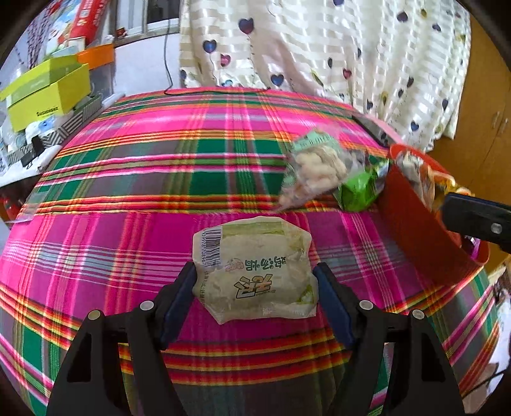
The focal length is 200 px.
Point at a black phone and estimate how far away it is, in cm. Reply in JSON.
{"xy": [366, 123], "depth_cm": 40.7}
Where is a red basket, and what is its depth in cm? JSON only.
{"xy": [410, 237], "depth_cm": 15.1}
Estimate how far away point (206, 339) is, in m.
0.10
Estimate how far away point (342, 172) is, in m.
0.15
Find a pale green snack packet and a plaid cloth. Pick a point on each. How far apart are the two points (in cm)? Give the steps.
Pale green snack packet: pixel (252, 265), depth ~ 10.4 cm
Plaid cloth: pixel (162, 168), depth ~ 20.5 cm
Offset across the image ~ 13.3 cm
Depth offset = 20.5 - 10.4 = 10.1 cm
Distance = sqrt(offset across the image**2 + depth offset**2) = sqrt(13.3**2 + 10.1**2) = 16.7 cm
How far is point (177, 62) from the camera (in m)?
0.48
